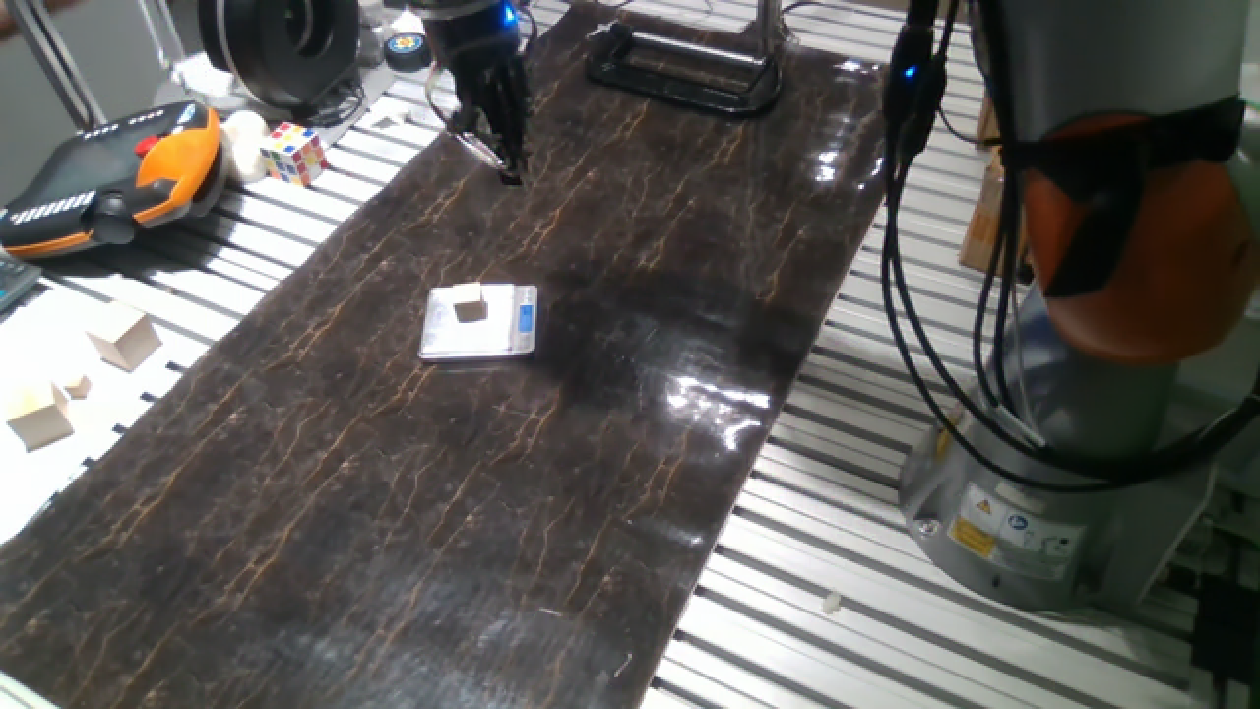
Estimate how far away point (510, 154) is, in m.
0.819
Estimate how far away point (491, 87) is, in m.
0.764
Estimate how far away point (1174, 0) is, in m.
0.443
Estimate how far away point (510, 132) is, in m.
0.826
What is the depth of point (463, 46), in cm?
72.1
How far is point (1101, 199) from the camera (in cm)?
48.2
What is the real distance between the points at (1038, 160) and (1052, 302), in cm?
8.1
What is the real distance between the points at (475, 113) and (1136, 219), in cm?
51.6
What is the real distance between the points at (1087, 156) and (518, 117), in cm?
49.6
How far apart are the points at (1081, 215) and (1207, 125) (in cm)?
7.1
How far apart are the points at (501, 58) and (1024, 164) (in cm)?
42.1
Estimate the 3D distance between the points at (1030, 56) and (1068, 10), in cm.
3.0
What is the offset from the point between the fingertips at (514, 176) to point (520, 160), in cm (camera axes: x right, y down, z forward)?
0.7, -1.3, -0.9
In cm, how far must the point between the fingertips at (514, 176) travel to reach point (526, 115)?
5.7
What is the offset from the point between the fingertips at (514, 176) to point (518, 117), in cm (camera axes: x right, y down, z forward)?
0.8, -4.7, -3.2
